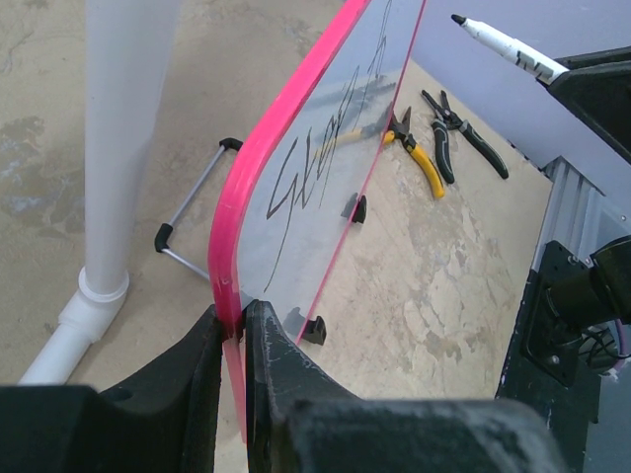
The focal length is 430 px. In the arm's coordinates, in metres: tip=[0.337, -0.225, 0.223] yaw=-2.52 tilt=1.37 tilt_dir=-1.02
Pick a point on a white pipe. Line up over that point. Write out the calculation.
White pipe: at (130, 26)
Spot straight below the gripper: (241, 309)
Error right in the image: about -0.050 m
Error up in the image: about 0.062 m
Image right, in the arm's axes = (cos(yaw), sin(yaw)) = (cos(-2.52), sin(-2.52)) = (-0.813, -0.582)
Image up, in the arm's axes = (-sin(yaw), cos(yaw)) = (0.582, -0.813)
Move = error right * image right + error up * image up = -0.050 * (-0.813, -0.582) + 0.062 * (0.582, -0.813) = (0.077, -0.021) m
Target = tip + move = (0.337, -0.225) + (0.077, -0.021) = (0.414, -0.246) m
Distance to move = sqrt(0.077^2 + (-0.021)^2) = 0.080 m
Lined up before the move (within 0.02 m)? 0.080 >= 0.02, so no
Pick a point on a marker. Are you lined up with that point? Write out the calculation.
Marker: at (503, 43)
Spot straight below the gripper: (241, 309)
Error right in the image: about 0.122 m
Error up in the image: about 0.144 m
Image right, in the arm's axes = (cos(yaw), sin(yaw)) = (cos(-2.52), sin(-2.52)) = (-0.813, -0.582)
Image up, in the arm's axes = (-sin(yaw), cos(yaw)) = (0.582, -0.813)
Move = error right * image right + error up * image up = 0.122 * (-0.813, -0.582) + 0.144 * (0.582, -0.813) = (-0.015, -0.188) m
Target = tip + move = (0.337, -0.225) + (-0.015, -0.188) = (0.322, -0.413) m
Distance to move = sqrt((-0.015)^2 + (-0.188)^2) = 0.189 m
Lined up (within 0.02 m)? 0.189 >= 0.02, so no
